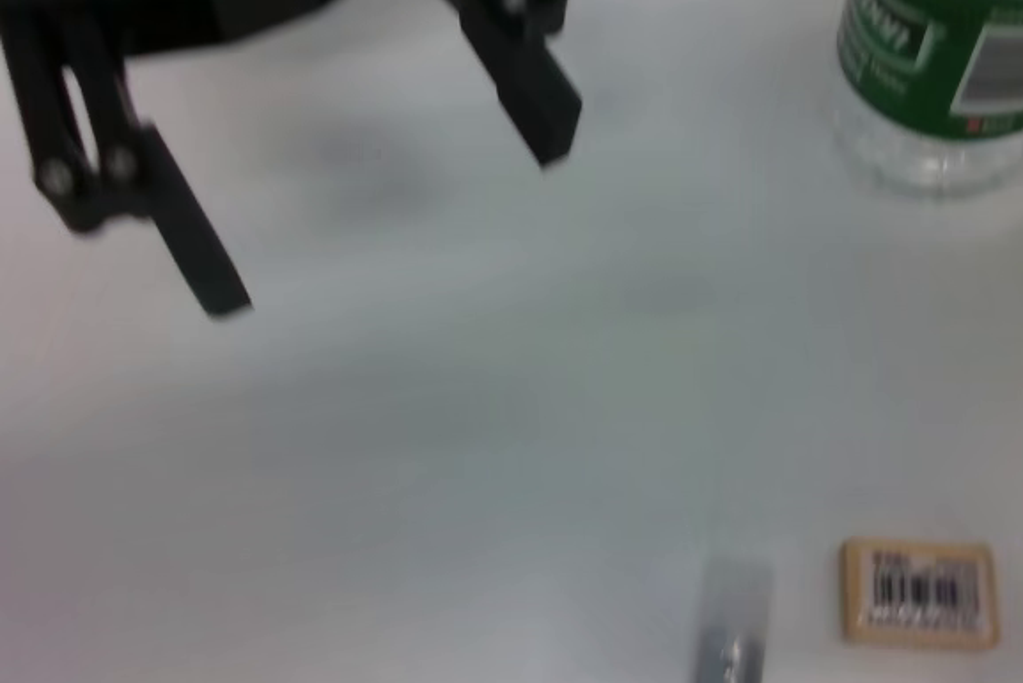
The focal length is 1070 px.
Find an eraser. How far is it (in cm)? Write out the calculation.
Position in the image: (915, 593)
Edge pixels: (841, 591), (999, 598)
Span in the image = sqrt((999 - 841)**2 + (598 - 591)**2) = 158 px
True span ~ 3.2 cm
Depth = focal length * true span / span in the image = 1070 * 3.2 / 158 = 21.7 cm
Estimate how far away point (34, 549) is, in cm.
25.4
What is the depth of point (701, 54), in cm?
31.5
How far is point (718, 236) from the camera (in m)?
0.282
